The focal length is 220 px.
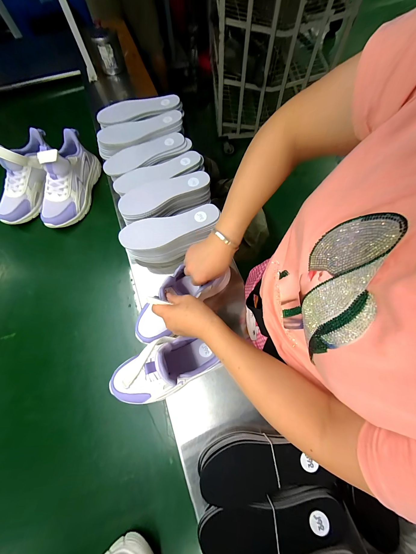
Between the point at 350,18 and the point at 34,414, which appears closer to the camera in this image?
the point at 34,414

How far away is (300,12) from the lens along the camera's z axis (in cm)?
108.4

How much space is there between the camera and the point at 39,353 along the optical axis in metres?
0.479

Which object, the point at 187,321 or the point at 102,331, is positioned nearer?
the point at 187,321

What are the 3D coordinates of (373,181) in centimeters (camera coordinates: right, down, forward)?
(13.6, -7.8, 17.9)

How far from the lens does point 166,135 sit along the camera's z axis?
605 millimetres

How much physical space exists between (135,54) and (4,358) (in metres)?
1.109

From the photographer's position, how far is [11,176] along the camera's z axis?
0.565m

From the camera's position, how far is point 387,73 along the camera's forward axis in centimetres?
17.8

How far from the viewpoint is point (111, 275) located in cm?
58.6

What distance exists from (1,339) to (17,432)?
196mm

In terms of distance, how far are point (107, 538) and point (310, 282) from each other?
1.772 ft

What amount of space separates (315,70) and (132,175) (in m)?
1.286

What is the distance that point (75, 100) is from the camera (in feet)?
2.959

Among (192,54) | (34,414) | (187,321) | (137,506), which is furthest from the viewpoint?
(192,54)

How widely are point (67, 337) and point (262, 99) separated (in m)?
1.728

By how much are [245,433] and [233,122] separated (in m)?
1.772

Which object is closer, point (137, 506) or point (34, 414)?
point (137, 506)

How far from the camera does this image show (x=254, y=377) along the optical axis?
0.890 ft

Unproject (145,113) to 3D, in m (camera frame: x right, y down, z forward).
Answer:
(-0.180, -0.471, 0.629)

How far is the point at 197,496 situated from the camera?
369 millimetres

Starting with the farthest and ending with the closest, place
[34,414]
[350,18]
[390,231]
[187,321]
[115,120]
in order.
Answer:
1. [350,18]
2. [115,120]
3. [34,414]
4. [187,321]
5. [390,231]

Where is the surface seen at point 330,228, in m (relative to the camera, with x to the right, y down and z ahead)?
(0.116, -0.047, 0.208)
